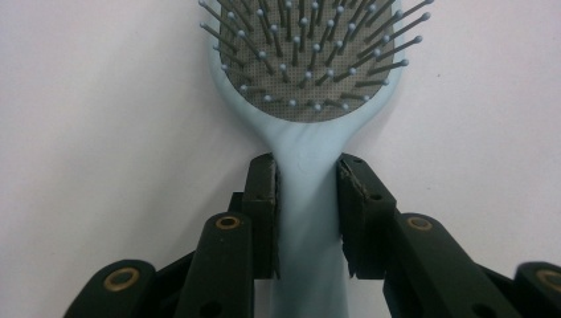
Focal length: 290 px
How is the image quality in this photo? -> Slightly soft and grainy
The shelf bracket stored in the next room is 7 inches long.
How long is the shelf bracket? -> The shelf bracket is 7 inches long.
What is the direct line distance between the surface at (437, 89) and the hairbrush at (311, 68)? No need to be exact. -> 7 cm
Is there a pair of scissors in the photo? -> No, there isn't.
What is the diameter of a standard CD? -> 12 centimeters
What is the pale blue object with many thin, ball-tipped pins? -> It is a hairbrush.
